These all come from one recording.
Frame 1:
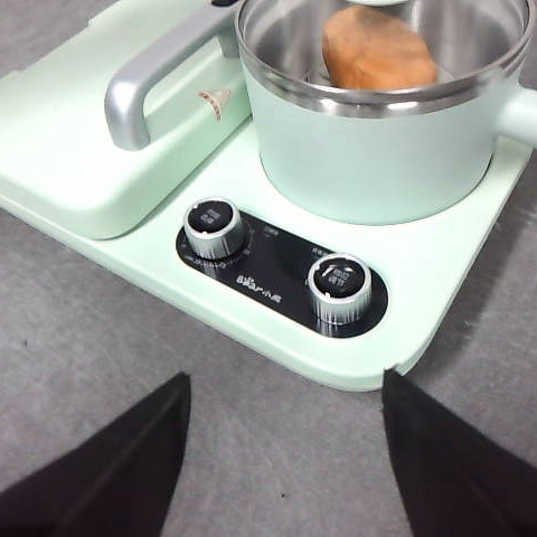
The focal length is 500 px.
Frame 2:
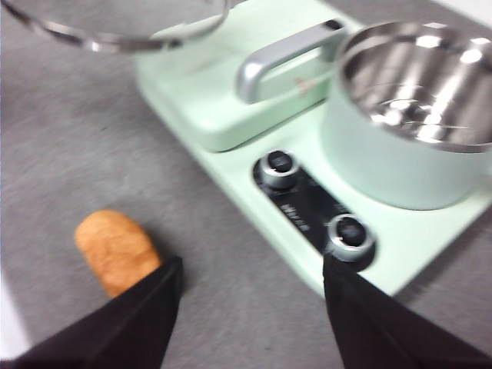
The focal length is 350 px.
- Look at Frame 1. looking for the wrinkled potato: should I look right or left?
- right
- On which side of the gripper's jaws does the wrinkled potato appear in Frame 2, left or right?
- left
